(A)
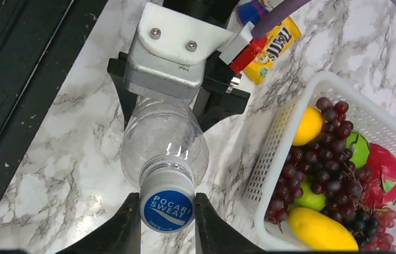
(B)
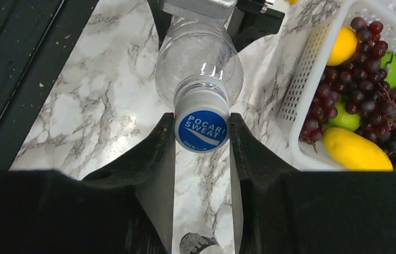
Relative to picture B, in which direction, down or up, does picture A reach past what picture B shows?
up
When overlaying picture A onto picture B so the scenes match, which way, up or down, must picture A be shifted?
up
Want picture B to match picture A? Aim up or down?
up
